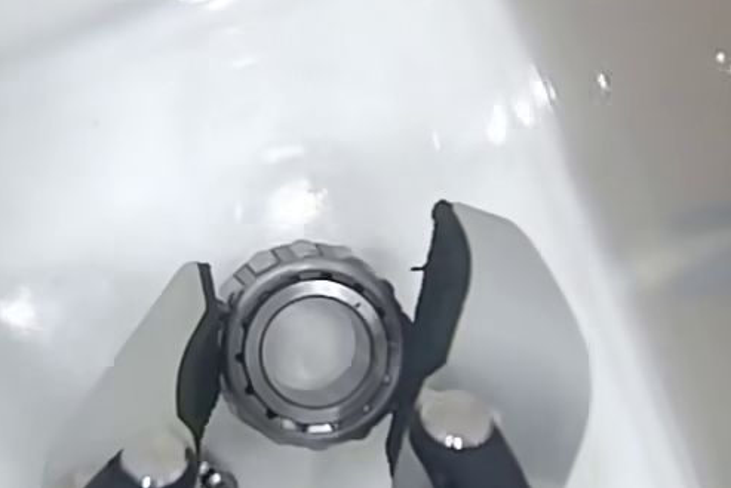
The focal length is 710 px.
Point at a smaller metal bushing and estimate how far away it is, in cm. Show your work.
Location: (313, 330)
Endpoints: (308, 241), (318, 447)
Size in the image = √((318 - 308)² + (447 - 241)²) = 206 px
Physical size ≈ 3.4 cm
Distance = focal length × physical size / size in the image = 710 × 3.4 / 206 = 11.7 cm
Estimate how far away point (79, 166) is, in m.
0.146
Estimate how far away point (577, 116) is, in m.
0.145
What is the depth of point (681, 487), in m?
0.149
